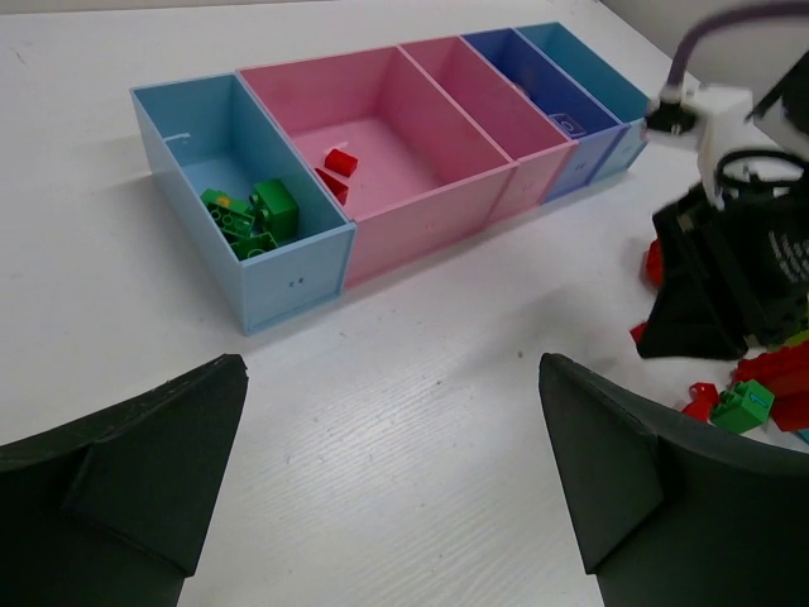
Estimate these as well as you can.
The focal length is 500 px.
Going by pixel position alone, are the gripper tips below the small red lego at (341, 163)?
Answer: yes
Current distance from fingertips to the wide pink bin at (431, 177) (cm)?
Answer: 33.1
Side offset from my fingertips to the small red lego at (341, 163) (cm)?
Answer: left: 4.9
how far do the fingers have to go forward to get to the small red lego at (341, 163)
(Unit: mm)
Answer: 280
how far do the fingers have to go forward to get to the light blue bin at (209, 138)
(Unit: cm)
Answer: 26.5
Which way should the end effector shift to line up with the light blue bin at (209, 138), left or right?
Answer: left
